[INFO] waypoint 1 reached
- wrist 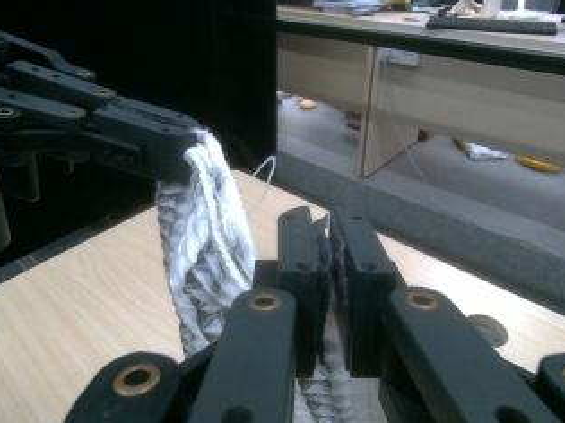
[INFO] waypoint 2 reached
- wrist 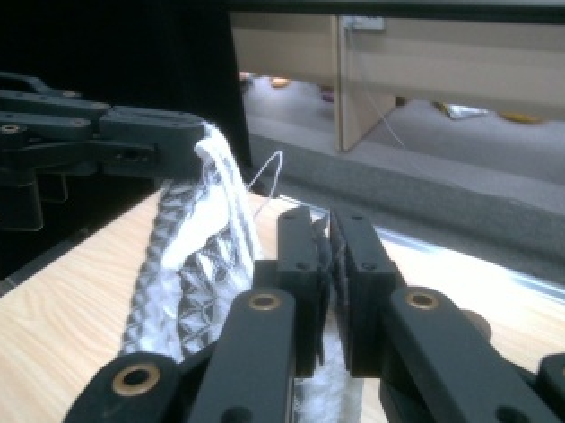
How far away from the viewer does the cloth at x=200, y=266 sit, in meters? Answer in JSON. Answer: {"answer_m": 0.10}
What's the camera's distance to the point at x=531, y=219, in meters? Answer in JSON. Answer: {"answer_m": 1.38}
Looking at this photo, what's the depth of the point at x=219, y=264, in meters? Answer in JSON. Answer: {"answer_m": 0.10}
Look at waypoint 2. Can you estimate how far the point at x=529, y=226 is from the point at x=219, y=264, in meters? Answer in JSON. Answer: {"answer_m": 1.54}
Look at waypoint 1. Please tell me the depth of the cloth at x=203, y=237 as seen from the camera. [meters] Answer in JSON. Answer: {"answer_m": 0.11}
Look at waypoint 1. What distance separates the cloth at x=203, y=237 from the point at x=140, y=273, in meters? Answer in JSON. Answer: {"answer_m": 0.49}
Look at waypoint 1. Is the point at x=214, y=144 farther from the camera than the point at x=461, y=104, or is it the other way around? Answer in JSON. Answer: {"answer": "point at x=461, y=104"}
